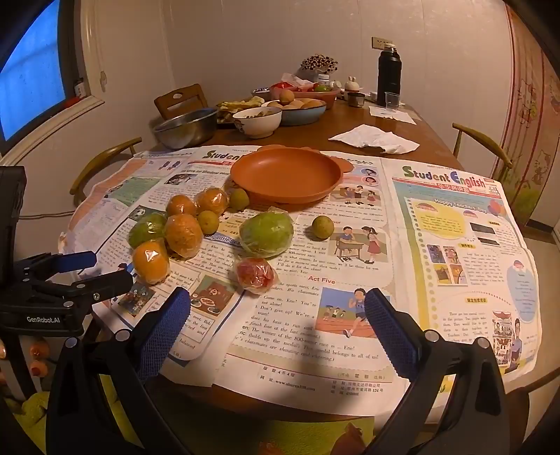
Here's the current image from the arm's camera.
the small red fruit seen at (256, 274) aperture needed - 30 millimetres.
required jaw opening for the big green fruit seen at (267, 233) - 51 millimetres.
the big green fruit seen at (267, 233) camera depth - 186 millimetres.
closest between the empty orange plate and the small red fruit seen at (256, 274) - The small red fruit.
range to the black flask - 606 millimetres.
